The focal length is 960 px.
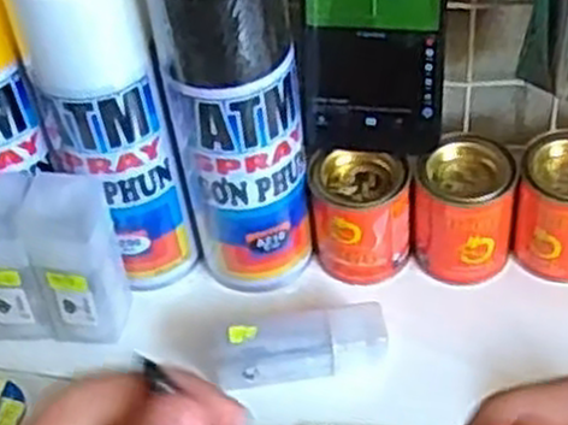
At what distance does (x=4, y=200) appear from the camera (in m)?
0.492

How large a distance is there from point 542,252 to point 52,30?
11.11 inches

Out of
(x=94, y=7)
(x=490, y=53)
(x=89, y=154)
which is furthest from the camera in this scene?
(x=490, y=53)

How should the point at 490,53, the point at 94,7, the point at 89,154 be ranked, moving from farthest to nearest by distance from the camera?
the point at 490,53 > the point at 89,154 > the point at 94,7

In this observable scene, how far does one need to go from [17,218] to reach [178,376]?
268 millimetres

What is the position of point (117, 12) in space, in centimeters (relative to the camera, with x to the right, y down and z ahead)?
(-7.6, -9.1, 44.6)

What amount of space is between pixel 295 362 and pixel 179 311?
0.093 m

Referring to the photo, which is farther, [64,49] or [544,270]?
[544,270]

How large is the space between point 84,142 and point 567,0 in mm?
245

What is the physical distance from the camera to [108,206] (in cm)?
50.9

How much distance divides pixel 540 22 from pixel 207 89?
16.6 cm

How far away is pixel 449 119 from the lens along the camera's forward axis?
0.576 metres

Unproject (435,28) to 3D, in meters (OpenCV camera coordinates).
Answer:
(0.077, -0.094, 0.488)

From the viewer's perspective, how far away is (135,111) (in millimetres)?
480

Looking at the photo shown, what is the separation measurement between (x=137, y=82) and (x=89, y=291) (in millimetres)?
117

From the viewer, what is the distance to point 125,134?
0.483m

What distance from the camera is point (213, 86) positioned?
457 millimetres

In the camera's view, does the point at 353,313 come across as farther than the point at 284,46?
Yes

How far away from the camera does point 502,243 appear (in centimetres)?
54.0

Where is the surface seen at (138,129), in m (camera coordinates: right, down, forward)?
(-0.072, -0.041, 0.486)

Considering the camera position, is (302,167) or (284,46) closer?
(284,46)

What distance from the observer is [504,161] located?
1.720 ft

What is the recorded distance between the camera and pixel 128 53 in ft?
1.512
